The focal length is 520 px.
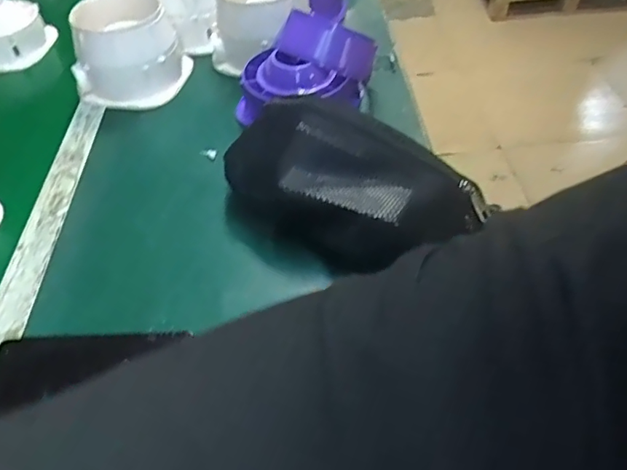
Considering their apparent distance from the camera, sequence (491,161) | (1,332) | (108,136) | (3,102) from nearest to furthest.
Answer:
(1,332) < (108,136) < (3,102) < (491,161)

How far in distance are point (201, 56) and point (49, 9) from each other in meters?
0.54

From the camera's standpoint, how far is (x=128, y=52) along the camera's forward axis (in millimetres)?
658

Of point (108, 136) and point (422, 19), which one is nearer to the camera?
point (108, 136)

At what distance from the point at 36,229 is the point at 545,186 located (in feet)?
4.72

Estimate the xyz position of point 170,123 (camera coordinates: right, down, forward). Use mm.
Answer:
(-182, -143, 660)

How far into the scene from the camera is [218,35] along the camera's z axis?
69.2cm

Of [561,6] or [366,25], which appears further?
[561,6]

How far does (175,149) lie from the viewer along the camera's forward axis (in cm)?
62.2

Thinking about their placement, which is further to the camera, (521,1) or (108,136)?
(521,1)

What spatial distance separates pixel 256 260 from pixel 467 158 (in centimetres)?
127.0

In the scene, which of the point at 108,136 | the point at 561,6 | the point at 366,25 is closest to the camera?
the point at 108,136

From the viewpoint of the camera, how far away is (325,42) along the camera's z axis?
22.67 inches

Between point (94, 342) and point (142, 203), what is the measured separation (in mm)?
200

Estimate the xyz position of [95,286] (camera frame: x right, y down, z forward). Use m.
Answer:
(-0.225, 0.053, 0.532)

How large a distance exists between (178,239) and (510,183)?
4.067 ft

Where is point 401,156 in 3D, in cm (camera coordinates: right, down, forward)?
(7.8, -7.0, 46.0)

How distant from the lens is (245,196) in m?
0.49

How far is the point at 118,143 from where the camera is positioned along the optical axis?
641 mm

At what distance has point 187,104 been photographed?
69.1 cm

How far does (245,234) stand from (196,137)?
192 mm

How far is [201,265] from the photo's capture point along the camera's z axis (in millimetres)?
510

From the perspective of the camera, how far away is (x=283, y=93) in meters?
0.60
